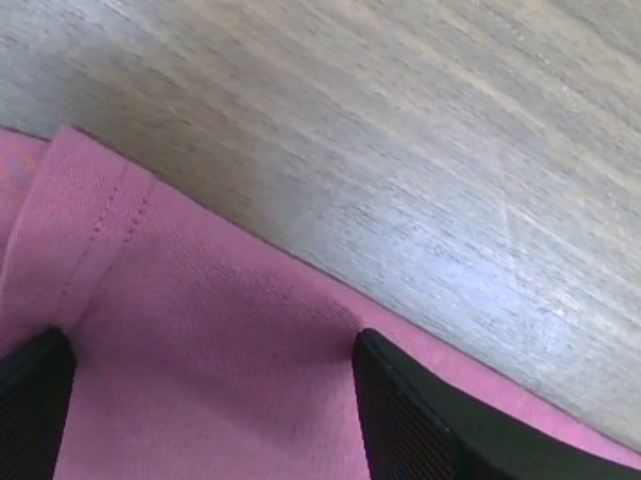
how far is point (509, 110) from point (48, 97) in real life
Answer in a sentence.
As the crow flies, point (48, 97) to point (509, 110) is 0.101 meters.

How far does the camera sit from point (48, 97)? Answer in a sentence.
The estimated depth of point (48, 97) from the camera is 0.138 meters.

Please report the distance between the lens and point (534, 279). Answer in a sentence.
Point (534, 279) is at a depth of 0.173 meters.

